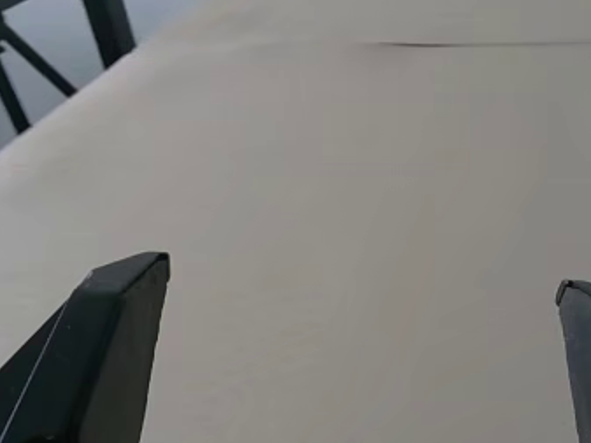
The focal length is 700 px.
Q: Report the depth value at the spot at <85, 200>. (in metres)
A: 0.321 metres.
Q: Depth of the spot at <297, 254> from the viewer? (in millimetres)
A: 243 millimetres.
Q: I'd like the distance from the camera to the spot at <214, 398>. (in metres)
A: 0.192 metres.
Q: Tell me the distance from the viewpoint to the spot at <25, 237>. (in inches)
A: 12.0 inches.
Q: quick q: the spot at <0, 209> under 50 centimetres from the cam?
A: Yes.
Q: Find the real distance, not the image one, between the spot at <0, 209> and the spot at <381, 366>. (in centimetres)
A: 22.3 centimetres.
